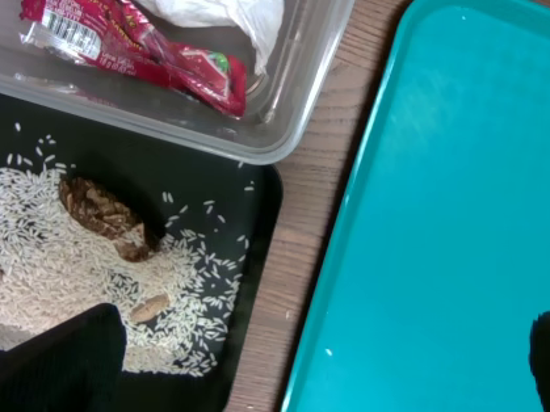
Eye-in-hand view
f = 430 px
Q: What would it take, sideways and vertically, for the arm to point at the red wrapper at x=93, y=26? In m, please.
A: left by 0.134 m, then up by 0.043 m
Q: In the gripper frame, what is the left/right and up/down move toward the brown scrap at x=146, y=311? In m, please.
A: left by 0.127 m, then down by 0.141 m
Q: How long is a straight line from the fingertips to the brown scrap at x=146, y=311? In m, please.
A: approximately 0.243 m
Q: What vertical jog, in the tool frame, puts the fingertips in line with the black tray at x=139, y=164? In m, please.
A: down by 0.043 m
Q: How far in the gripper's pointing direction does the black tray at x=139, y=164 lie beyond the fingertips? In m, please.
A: approximately 0.183 m
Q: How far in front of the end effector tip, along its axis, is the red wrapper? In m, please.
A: approximately 0.184 m
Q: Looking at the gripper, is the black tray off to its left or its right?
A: left
